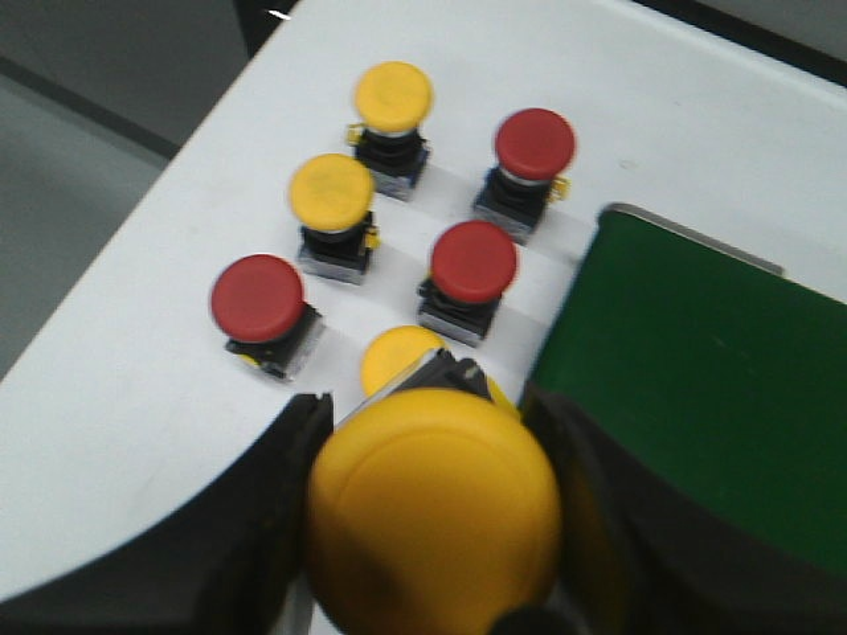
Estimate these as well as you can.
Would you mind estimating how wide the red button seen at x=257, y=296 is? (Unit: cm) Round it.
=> About 4 centimetres.
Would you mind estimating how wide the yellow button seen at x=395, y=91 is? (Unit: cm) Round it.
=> About 4 centimetres.
